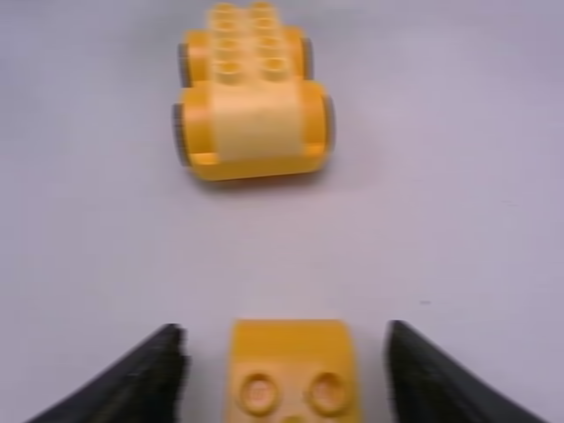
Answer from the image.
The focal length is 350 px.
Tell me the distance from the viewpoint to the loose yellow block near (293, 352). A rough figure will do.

Around 8 centimeters

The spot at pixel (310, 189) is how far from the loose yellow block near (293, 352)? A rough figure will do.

Around 8 centimeters

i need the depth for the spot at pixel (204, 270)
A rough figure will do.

Around 12 centimeters

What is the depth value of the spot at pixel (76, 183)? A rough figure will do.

Around 15 centimeters

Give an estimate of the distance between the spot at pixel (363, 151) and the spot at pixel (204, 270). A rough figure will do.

Around 9 centimeters

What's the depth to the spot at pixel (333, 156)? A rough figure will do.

Around 16 centimeters

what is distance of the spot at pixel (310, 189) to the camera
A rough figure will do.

Around 15 centimeters

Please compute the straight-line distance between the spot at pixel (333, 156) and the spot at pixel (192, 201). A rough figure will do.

Around 7 centimeters

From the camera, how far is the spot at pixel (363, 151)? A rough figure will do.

Around 16 centimeters

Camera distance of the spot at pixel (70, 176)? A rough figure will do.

Around 15 centimeters

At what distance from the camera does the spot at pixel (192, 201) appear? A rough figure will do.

Around 14 centimeters

